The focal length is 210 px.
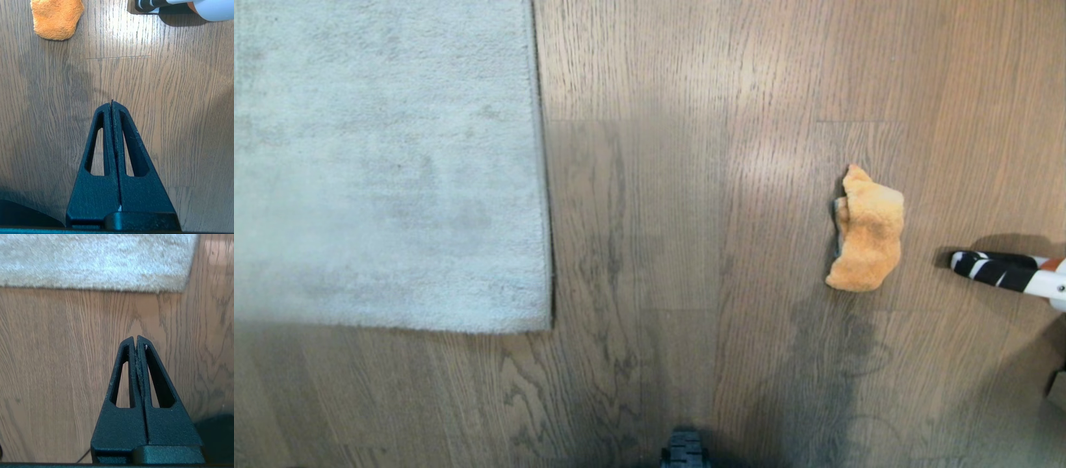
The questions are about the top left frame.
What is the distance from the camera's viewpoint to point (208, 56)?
1.418 feet

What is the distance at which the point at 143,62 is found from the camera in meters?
0.42

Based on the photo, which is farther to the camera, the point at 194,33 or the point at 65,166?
the point at 65,166

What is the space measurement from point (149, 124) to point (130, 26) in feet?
0.67

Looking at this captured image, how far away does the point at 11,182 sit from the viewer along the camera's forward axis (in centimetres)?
48.4

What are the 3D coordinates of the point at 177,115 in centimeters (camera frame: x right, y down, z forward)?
(12.8, -0.4, 46.9)

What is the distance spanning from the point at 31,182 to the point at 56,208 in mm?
99

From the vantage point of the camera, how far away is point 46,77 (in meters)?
0.41

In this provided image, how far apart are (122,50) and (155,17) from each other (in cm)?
8.3

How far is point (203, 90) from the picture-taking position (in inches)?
17.93

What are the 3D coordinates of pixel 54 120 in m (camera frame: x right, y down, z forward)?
(-0.137, 0.007, 0.440)

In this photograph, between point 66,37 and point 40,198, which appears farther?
point 40,198

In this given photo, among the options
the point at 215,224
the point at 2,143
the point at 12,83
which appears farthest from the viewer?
the point at 215,224

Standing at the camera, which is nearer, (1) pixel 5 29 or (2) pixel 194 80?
(1) pixel 5 29

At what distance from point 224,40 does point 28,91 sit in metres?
0.40

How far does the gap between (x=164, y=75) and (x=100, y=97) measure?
0.450 ft

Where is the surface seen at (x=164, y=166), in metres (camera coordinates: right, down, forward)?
(0.111, 0.118, 0.514)

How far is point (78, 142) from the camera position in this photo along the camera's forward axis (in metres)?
0.47

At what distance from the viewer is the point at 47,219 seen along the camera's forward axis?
1.669 ft

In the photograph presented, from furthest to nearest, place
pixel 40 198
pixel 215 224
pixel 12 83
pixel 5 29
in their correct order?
pixel 215 224 → pixel 40 198 → pixel 12 83 → pixel 5 29

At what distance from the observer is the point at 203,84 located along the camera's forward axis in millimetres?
451

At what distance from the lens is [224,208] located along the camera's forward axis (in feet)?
1.90

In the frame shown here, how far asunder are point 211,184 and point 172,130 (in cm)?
18.7
